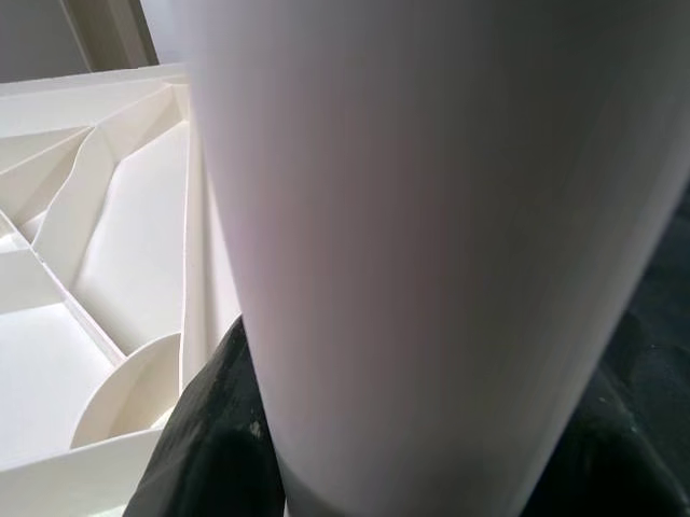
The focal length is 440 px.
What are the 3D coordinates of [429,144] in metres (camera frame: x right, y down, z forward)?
(0.008, -0.010, 0.042)

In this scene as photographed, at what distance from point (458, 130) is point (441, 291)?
0.058 ft

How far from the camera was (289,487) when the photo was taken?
2.53 inches

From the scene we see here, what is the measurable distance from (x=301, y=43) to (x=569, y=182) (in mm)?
30

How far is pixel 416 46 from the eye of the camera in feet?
0.127

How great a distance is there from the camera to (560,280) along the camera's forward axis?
0.050 meters

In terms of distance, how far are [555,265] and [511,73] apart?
2.2cm

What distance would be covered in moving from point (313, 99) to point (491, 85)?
0.055 feet

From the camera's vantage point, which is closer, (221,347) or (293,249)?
(293,249)

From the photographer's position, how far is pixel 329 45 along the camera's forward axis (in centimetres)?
4.1

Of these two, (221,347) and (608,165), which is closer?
(608,165)

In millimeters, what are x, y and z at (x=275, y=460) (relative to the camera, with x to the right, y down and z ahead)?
(-10, 30, 63)

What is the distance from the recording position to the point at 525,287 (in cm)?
4.9

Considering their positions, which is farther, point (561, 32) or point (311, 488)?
point (311, 488)

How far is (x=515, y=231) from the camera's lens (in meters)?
0.045

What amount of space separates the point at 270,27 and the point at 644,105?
36mm

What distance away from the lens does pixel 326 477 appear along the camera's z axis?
0.195 ft

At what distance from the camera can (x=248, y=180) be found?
0.052 meters

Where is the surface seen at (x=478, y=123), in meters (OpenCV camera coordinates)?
(0.012, -0.012, 0.040)

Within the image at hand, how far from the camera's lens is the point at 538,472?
0.198 feet
